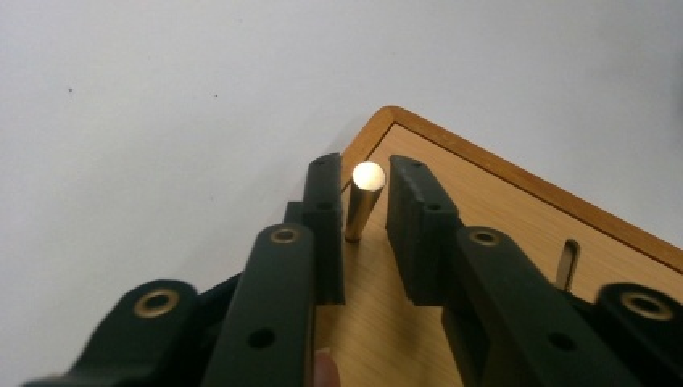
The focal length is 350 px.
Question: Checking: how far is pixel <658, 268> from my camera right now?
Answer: 11.9 centimeters

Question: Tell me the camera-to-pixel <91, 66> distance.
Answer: 17.1 centimeters

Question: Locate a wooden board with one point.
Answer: <498, 210>

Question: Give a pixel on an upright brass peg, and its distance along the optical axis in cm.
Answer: <363, 200>, 8.0 centimeters

